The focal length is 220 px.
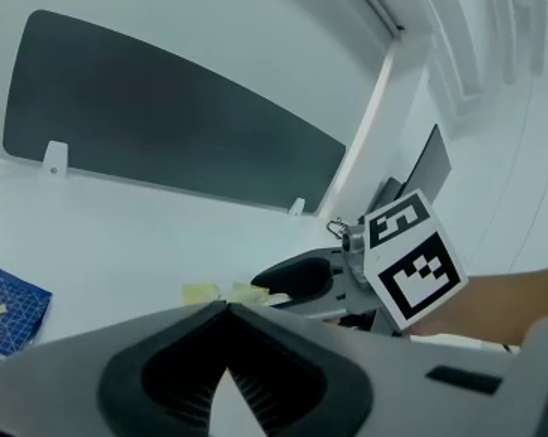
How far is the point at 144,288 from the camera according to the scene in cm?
19.7

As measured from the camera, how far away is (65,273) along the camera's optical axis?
0.498ft

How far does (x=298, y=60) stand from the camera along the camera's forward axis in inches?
28.40

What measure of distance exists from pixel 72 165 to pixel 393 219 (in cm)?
44.4

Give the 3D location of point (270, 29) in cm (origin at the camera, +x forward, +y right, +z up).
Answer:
(60.3, 1.5, 61.9)

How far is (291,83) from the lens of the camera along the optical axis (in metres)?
0.751

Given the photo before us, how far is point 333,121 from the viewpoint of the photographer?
0.976 m

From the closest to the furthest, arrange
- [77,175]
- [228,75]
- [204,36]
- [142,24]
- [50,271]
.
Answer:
[50,271] → [77,175] → [142,24] → [204,36] → [228,75]

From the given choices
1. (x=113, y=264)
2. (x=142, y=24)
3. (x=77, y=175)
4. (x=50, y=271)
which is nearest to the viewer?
(x=50, y=271)

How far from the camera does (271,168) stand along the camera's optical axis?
0.537 metres

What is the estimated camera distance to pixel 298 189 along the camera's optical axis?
0.638 m

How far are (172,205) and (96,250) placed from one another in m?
0.193

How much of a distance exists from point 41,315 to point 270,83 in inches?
32.42

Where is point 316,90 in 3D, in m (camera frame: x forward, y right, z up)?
(0.837, 0.188, 0.508)

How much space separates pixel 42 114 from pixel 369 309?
0.467m

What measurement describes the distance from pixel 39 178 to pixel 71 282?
222 millimetres

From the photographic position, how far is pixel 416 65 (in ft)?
3.005

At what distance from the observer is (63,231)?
18.8 centimetres

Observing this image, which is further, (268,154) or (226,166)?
(268,154)

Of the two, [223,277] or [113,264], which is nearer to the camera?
[113,264]

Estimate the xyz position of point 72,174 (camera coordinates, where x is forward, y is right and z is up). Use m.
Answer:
(0.284, -0.338, 0.069)

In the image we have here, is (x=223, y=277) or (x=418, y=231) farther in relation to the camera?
(x=223, y=277)

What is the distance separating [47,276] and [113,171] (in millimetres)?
243
